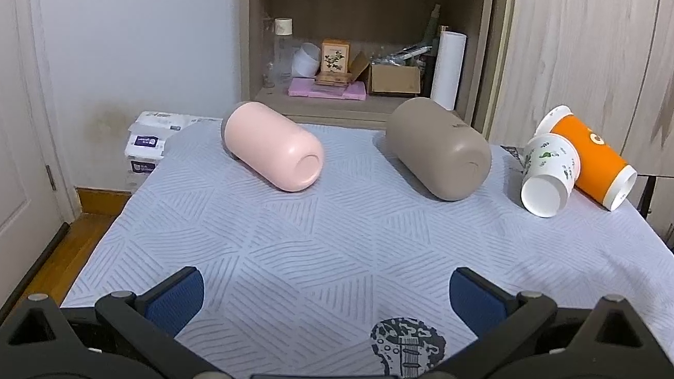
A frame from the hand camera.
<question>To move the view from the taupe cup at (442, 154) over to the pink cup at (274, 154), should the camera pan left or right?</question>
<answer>Left.</answer>
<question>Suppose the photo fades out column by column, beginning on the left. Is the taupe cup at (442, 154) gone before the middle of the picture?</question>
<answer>No.</answer>
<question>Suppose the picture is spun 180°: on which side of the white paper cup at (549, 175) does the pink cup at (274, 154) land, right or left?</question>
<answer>Right.</answer>
